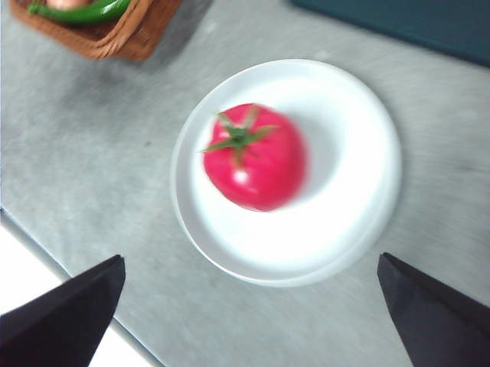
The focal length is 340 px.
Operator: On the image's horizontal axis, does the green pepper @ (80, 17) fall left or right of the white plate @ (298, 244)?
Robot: left
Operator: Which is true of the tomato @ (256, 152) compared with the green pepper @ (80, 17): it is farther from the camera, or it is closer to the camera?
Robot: closer
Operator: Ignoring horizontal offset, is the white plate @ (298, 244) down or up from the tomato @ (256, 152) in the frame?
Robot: down
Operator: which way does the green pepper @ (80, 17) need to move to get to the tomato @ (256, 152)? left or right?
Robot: right
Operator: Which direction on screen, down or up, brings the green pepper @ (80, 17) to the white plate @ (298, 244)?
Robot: down
